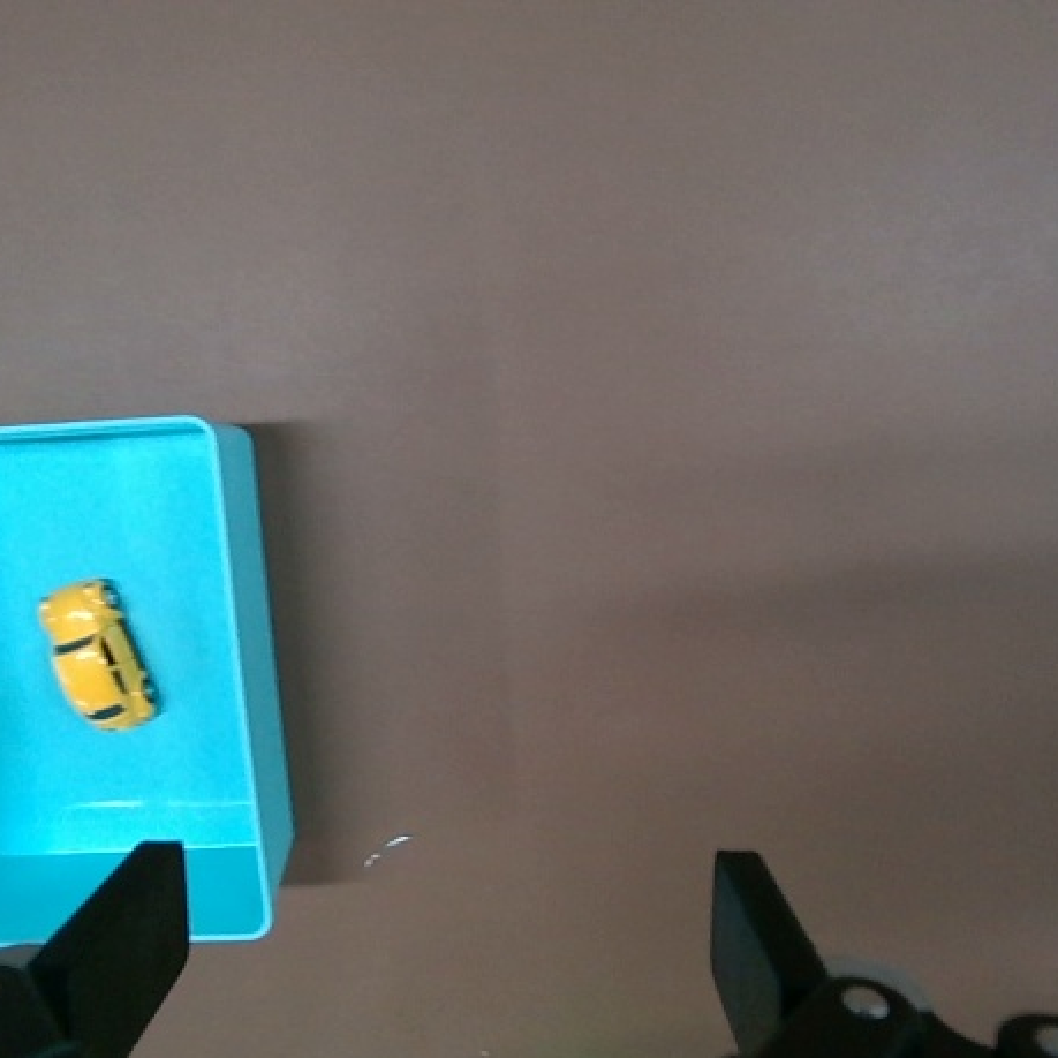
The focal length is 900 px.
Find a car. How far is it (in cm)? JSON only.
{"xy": [109, 685], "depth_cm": 59.6}
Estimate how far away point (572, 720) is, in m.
0.63
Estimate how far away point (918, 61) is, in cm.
55.0
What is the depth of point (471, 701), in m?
0.63
